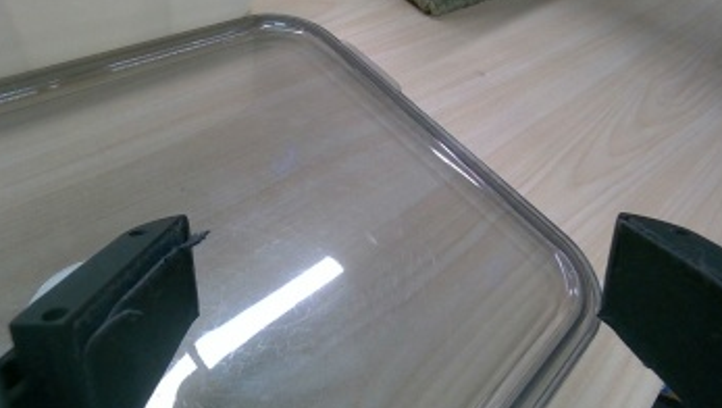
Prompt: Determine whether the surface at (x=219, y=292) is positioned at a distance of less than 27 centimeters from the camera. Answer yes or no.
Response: Yes.

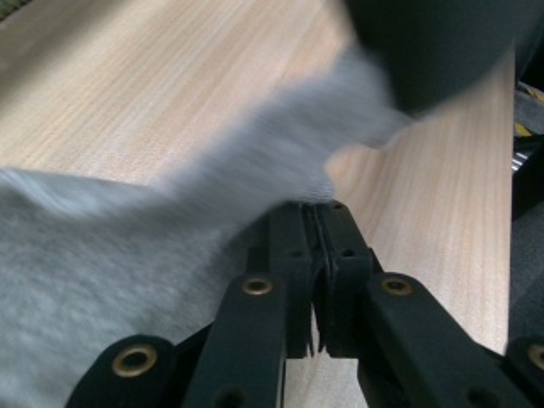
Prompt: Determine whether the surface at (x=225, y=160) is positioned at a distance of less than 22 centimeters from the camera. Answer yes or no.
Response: Yes.

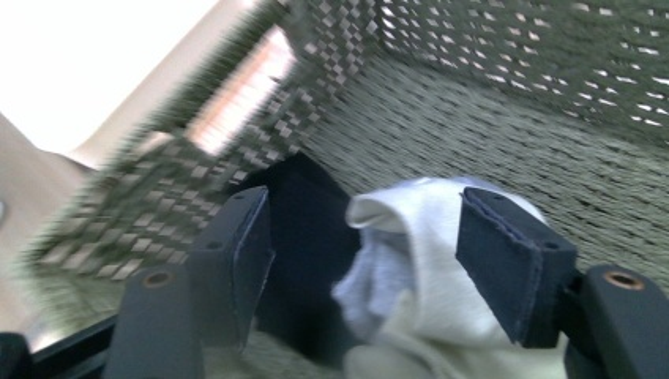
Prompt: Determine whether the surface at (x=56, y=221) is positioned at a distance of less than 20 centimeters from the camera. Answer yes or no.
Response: Yes.

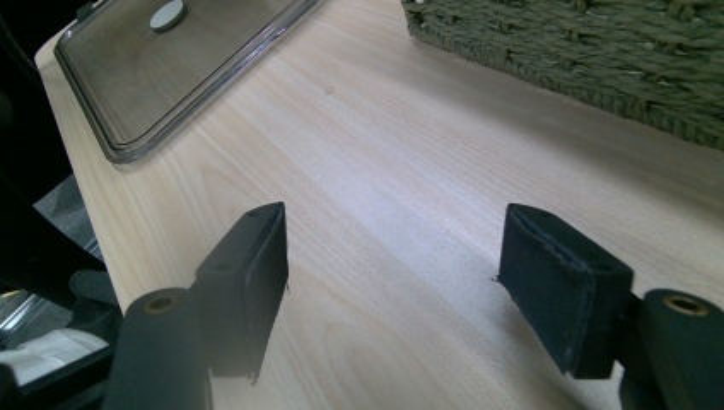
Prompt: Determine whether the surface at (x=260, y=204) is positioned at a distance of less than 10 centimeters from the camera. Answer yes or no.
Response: No.

